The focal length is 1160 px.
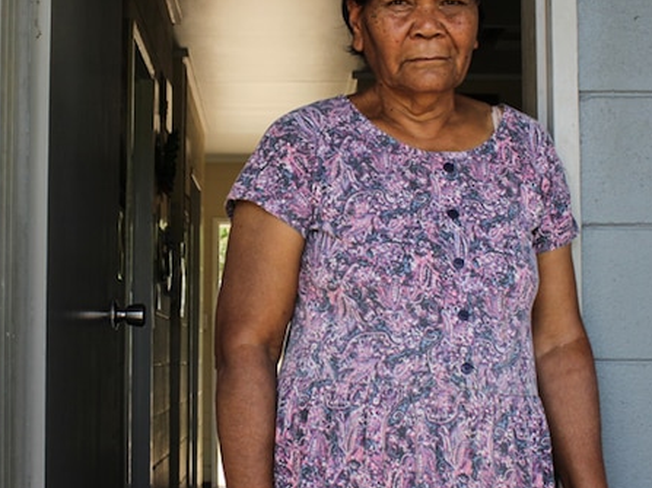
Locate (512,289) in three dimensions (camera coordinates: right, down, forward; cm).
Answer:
(24, 6, 149)

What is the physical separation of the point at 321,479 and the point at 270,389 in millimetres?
129

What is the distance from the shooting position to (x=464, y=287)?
1.46 metres

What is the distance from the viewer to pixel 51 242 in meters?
1.95

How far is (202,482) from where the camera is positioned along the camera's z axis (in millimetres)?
8592

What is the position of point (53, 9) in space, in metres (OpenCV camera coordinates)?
(-0.47, -0.40, 1.96)

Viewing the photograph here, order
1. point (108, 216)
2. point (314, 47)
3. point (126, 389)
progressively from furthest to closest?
point (314, 47) → point (126, 389) → point (108, 216)

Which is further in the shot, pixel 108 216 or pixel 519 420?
pixel 108 216

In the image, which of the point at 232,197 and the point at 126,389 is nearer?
the point at 232,197

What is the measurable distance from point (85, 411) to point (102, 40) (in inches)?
31.8

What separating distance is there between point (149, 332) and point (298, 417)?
3170 millimetres

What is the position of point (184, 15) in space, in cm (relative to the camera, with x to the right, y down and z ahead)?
(-65, -105, 529)

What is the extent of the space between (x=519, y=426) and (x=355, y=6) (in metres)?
0.61

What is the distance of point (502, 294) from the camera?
1.48 metres

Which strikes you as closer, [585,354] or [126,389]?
[585,354]

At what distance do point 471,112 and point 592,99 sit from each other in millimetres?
271

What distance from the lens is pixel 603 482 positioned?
5.28 ft

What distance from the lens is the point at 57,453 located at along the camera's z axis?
2.00 meters

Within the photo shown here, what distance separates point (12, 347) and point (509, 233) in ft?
2.79

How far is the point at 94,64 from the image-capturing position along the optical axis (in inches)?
93.7

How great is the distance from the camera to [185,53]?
230 inches

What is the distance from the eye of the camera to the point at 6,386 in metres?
1.86

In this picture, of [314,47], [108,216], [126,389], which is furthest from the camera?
[314,47]
